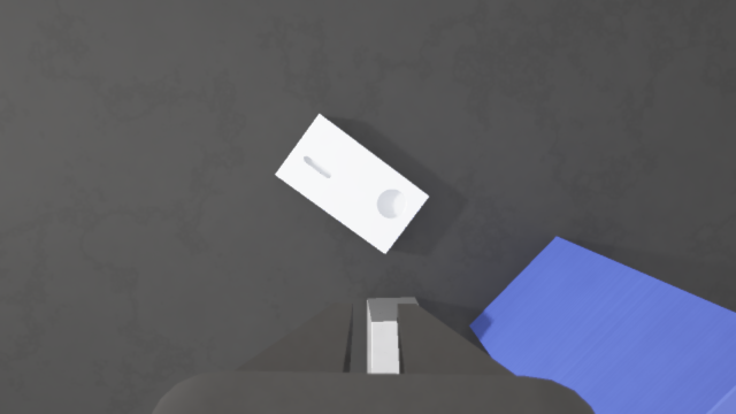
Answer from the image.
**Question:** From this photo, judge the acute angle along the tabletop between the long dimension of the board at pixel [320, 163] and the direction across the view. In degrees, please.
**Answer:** 37°

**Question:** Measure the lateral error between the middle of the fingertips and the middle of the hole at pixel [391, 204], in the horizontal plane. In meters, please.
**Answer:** 0.032 m

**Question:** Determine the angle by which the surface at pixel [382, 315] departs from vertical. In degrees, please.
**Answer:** 0°

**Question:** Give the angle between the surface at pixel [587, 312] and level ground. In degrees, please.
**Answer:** 90°

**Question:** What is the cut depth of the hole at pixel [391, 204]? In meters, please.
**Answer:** 0.007 m

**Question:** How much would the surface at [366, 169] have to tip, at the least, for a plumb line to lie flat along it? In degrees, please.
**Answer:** 90°

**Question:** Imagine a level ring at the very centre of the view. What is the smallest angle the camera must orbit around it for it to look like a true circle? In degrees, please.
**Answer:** 8°

